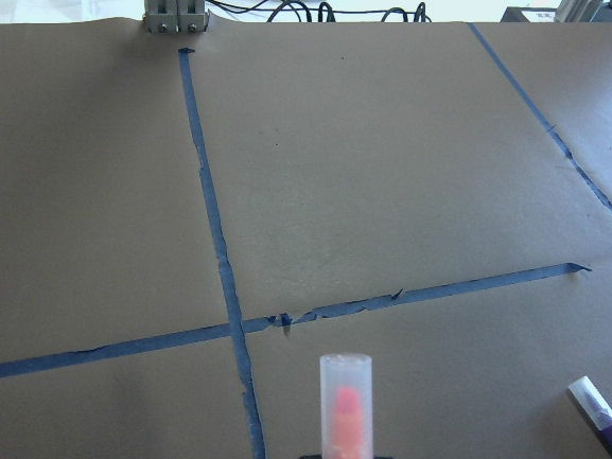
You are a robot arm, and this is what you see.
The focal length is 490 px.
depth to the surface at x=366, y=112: 21.1 in
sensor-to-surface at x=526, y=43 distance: 26.8 in
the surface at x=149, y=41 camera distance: 21.8 in
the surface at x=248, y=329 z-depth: 14.2 in
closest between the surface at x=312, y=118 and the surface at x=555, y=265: the surface at x=555, y=265
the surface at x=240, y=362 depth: 13.6 in
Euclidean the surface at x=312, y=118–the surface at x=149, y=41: 8.2 in
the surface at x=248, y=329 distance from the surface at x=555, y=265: 11.1 in
